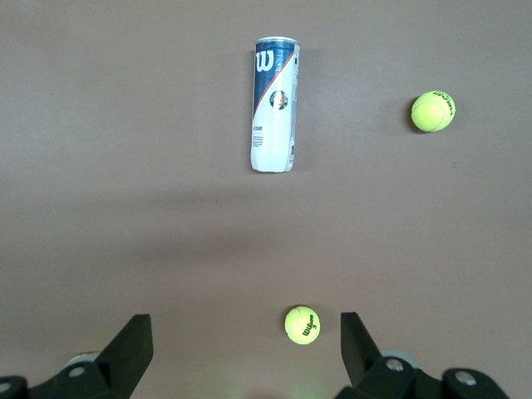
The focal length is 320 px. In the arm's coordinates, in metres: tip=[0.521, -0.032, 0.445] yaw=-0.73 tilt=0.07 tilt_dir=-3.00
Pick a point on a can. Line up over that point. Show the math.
Can: at (276, 74)
Going straight down, the gripper lands at: (270, 192)
Offset right in the image: about 0.012 m
Offset up in the image: about 0.195 m
Image right, in the arm's axes = (cos(yaw), sin(yaw)) = (cos(-0.73), sin(-0.73)) = (0.745, -0.667)
Image up, in the arm's axes = (-sin(yaw), cos(yaw)) = (0.667, 0.745)
Move = offset right * image right + offset up * image up = 0.012 * (0.745, -0.667) + 0.195 * (0.667, 0.745) = (0.139, 0.137) m
New position = tip + move = (0.521, -0.032) + (0.139, 0.137) = (0.660, 0.105) m
Length of the move = sqrt(0.139^2 + 0.137^2) = 0.195 m
Lined up before the move (within 0.02 m)? 0.195 >= 0.02, so no
